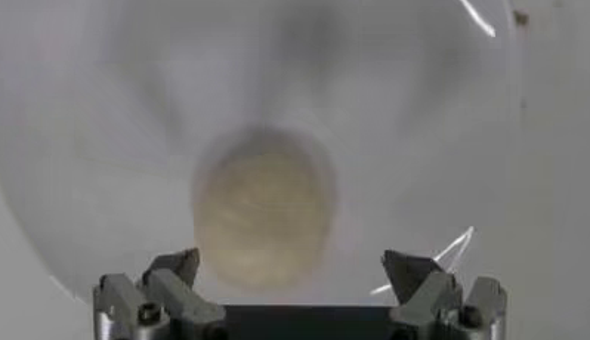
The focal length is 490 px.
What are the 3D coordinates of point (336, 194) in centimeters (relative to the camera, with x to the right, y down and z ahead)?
(2.5, 1.5, 30.7)

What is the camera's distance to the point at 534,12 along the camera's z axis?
324 millimetres

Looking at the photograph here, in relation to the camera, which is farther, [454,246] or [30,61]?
[454,246]

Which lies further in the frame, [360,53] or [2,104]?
[360,53]

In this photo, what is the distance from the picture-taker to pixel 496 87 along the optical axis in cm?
31.4

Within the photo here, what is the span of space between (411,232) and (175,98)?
0.173 metres

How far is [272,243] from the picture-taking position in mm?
300

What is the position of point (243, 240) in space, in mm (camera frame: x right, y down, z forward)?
(-32, 42, 296)

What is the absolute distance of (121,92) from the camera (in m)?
0.268

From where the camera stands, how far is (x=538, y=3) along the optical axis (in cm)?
32.4

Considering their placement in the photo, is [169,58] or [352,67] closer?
[169,58]

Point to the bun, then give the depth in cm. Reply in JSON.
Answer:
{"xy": [265, 206], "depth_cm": 29.6}

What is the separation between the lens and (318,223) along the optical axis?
12.05 inches

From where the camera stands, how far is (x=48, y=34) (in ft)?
0.823

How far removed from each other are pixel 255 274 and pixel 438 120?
0.151 metres

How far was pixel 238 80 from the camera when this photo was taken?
0.283 metres

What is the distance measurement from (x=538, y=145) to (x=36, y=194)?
322 millimetres

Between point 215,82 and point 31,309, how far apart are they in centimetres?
17.1
